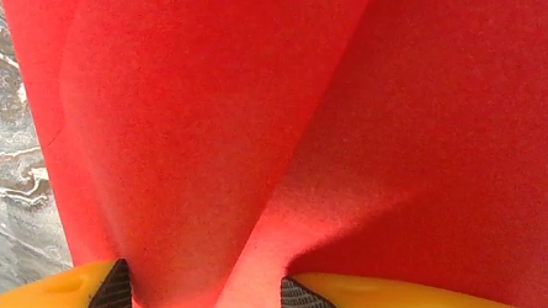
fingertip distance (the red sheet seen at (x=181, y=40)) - 5.4 centimeters
